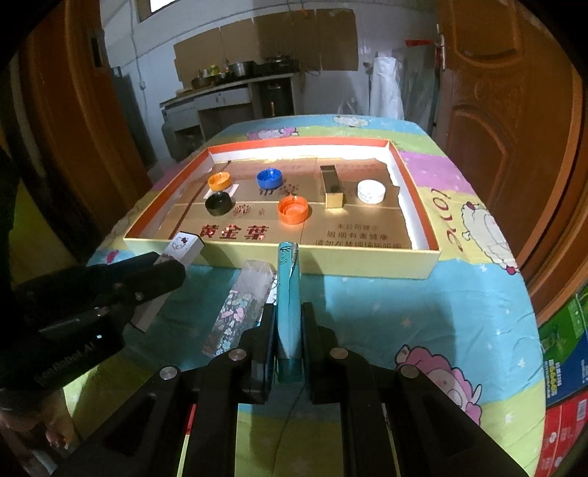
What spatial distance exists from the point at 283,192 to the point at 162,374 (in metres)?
0.224

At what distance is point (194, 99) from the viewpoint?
1.424 metres

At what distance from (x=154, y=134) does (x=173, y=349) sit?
9.893 feet

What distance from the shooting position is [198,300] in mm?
175

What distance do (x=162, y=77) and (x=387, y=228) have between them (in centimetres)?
282.2

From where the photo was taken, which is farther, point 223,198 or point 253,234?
point 223,198

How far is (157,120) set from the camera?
6.711ft

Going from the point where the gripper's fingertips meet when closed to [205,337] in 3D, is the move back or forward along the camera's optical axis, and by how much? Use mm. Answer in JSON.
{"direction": "forward", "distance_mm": 22}

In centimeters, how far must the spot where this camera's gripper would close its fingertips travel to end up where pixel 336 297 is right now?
4.7

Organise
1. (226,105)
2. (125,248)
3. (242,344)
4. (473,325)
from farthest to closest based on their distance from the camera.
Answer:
(226,105) → (125,248) → (473,325) → (242,344)

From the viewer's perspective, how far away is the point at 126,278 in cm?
9.7

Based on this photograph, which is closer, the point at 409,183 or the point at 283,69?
the point at 409,183

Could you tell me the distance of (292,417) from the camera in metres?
0.108

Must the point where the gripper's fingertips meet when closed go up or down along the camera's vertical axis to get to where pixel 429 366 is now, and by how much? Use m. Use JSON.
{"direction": "down", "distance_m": 0.039}

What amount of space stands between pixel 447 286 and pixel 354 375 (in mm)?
140

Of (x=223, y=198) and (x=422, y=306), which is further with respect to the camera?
(x=223, y=198)

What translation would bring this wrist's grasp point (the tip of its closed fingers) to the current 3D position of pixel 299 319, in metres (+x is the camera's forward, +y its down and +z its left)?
(-0.023, -0.004, -0.003)

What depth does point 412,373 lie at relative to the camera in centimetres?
6.2

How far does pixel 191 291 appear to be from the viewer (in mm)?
182

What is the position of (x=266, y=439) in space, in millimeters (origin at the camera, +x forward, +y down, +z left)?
(99, 111, 13)

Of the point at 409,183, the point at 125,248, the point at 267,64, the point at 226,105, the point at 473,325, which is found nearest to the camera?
the point at 473,325

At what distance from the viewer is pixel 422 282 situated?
159mm

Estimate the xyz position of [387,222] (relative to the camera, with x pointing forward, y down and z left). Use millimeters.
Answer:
(208, -29, -96)

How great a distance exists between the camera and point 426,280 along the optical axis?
0.160 meters

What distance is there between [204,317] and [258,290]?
51 millimetres

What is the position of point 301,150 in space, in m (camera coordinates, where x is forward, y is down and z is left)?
(0.324, -0.154, -0.019)

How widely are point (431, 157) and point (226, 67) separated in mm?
2214
